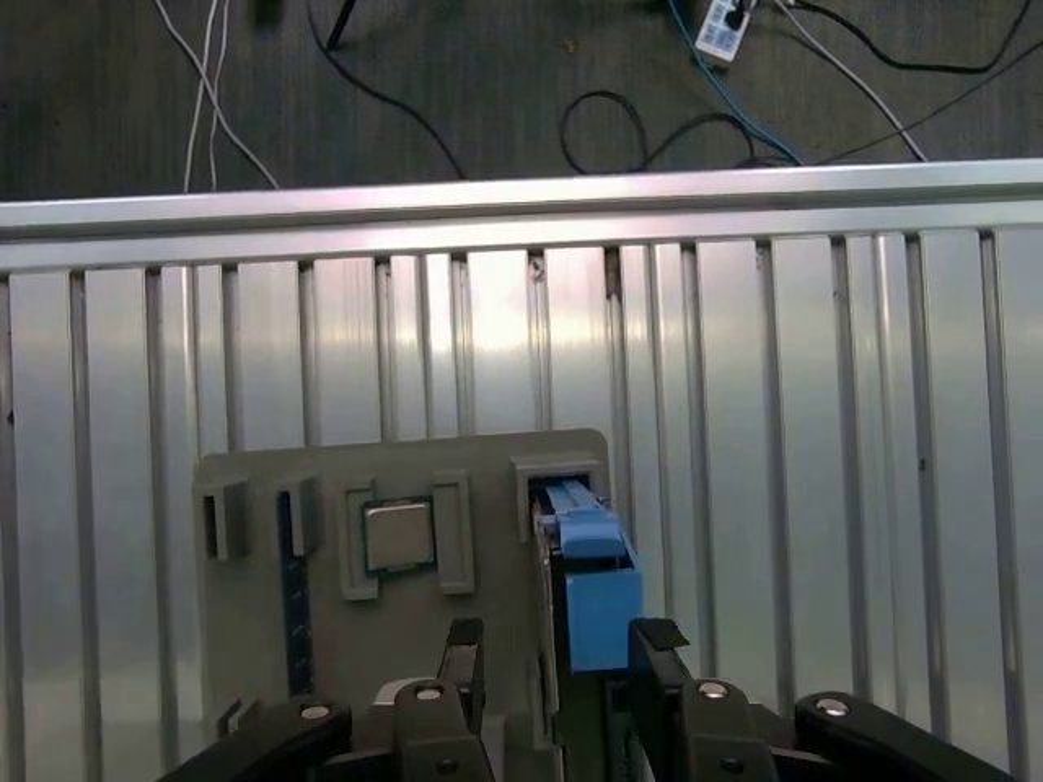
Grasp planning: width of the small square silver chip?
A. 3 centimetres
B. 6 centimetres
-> A
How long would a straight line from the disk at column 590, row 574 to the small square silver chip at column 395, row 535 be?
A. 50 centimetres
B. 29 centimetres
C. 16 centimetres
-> C
